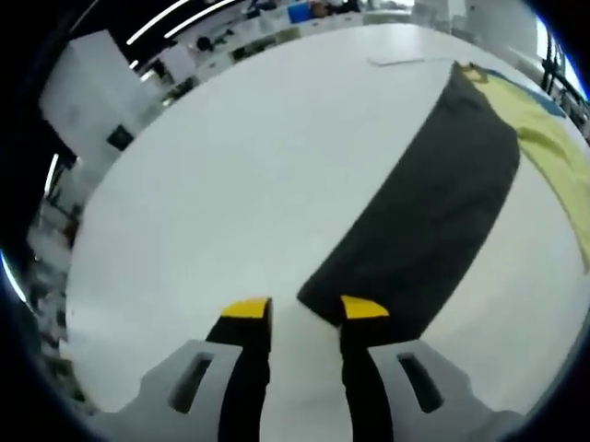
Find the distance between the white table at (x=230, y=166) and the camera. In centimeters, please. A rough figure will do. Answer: 23 cm
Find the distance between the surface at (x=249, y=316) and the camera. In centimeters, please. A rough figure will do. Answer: 8 cm
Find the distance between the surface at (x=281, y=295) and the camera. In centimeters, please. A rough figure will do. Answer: 14 cm
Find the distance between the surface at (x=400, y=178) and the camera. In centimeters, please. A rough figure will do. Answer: 15 cm
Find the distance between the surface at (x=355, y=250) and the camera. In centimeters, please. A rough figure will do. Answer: 14 cm
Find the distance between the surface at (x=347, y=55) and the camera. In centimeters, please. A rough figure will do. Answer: 34 cm
